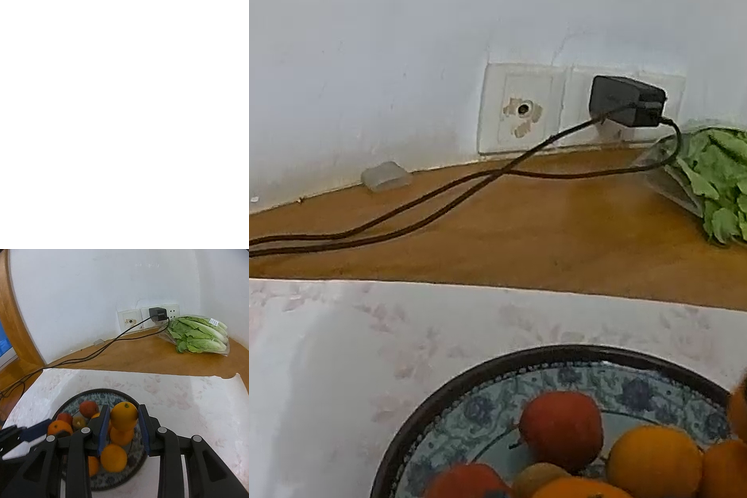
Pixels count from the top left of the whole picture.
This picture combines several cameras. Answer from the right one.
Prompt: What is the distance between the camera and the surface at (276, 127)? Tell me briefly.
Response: About 13.6 inches.

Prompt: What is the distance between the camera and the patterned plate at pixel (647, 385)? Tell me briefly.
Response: About 8.2 inches.

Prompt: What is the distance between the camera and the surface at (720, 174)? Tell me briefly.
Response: About 15.9 inches.

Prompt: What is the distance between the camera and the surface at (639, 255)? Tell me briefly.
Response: About 13.4 inches.

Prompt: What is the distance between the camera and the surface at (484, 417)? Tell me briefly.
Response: About 7.4 inches.

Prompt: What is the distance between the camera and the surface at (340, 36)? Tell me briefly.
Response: About 13.3 inches.

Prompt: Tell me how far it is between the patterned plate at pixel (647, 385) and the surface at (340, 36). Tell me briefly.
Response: 12.9 inches or so.

